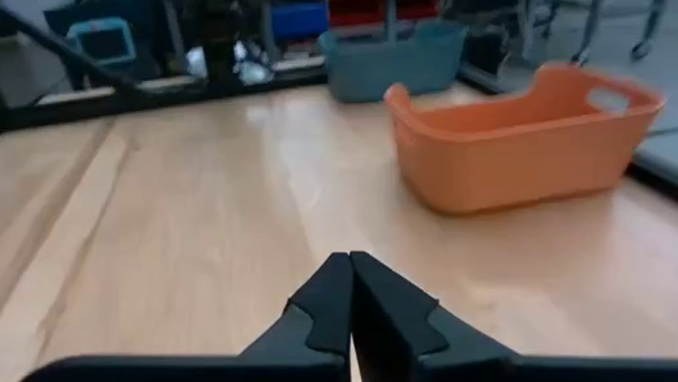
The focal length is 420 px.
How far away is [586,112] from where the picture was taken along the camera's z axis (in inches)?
16.83

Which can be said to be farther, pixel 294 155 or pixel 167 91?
pixel 167 91

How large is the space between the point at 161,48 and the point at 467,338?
295.2 cm

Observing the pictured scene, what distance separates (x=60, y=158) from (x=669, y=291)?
2.086 feet

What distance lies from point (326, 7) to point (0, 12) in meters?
3.687

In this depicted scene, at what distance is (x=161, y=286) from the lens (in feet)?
1.008

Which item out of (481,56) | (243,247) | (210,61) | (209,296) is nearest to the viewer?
(209,296)

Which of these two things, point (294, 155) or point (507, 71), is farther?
point (507, 71)

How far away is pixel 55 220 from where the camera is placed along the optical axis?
39.5 centimetres

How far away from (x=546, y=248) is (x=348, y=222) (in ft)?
0.503

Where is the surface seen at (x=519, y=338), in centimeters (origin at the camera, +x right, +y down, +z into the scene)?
(10.6, 8.7, 25.3)

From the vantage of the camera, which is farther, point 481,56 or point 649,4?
point 649,4

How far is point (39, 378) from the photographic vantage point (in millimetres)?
32

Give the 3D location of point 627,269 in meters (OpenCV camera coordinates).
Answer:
(0.196, 0.054, 0.298)

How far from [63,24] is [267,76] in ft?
7.414

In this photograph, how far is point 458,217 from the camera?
1.192 feet

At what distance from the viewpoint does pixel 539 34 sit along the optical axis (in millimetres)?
3997

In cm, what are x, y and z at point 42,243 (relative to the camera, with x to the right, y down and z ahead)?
(-27.1, 4.8, 36.4)

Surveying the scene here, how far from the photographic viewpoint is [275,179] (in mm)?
441

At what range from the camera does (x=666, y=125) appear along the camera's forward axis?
241.4 cm

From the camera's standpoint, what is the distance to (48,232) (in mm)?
378

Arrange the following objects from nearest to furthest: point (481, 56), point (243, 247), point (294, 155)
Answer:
point (243, 247)
point (294, 155)
point (481, 56)

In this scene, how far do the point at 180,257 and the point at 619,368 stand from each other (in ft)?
1.115
